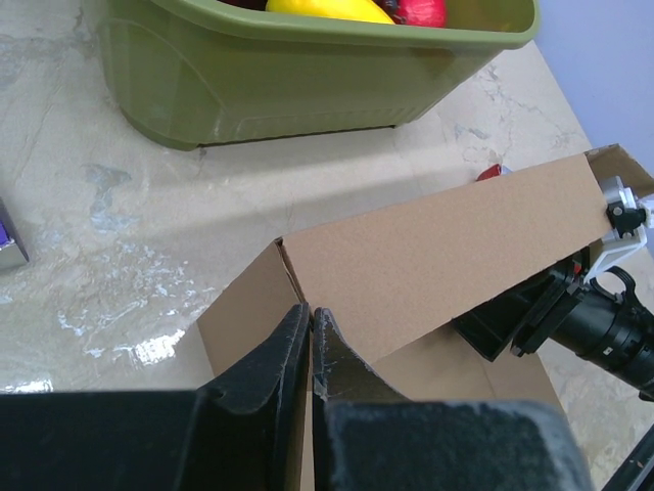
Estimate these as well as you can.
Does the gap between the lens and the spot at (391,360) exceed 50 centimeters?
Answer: nope
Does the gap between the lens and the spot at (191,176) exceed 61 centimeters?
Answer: nope
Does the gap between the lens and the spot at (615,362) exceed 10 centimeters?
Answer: yep
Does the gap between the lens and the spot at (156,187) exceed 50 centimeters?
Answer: nope
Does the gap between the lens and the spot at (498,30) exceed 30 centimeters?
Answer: yep
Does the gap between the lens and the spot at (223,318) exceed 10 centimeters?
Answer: yep
